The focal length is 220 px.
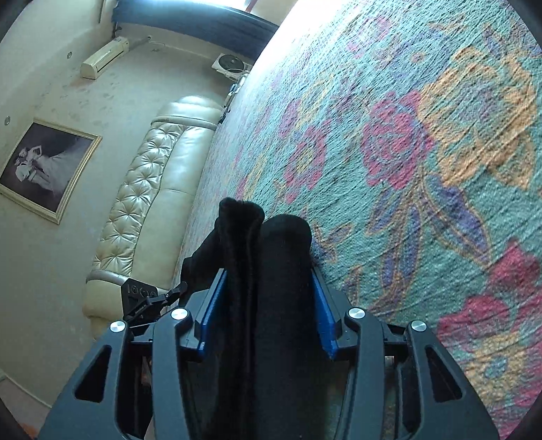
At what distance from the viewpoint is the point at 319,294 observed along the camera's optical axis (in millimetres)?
96

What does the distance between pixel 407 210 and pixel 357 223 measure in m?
0.04

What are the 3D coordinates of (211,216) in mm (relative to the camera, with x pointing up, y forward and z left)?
(11, 704, 200)

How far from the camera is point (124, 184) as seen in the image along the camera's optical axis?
1238 mm

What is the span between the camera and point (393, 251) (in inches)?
3.82

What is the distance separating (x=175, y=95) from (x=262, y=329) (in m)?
2.48

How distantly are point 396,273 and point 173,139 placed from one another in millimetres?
1709

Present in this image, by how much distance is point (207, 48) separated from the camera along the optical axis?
2.15 meters

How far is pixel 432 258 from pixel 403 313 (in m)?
0.03

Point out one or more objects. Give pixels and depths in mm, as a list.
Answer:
- tufted headboard [154, 189]: 1276 mm

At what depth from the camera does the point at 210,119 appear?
5.179 feet

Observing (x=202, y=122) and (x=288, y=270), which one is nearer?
(x=288, y=270)

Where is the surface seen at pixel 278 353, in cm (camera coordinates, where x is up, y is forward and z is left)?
(-6.5, 8.9, -0.4)

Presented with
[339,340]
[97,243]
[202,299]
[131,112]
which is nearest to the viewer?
[339,340]

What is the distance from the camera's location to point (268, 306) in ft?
0.34

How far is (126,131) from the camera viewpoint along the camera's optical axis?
4.940 ft

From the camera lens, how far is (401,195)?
10.1 cm

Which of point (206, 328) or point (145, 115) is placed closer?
point (206, 328)
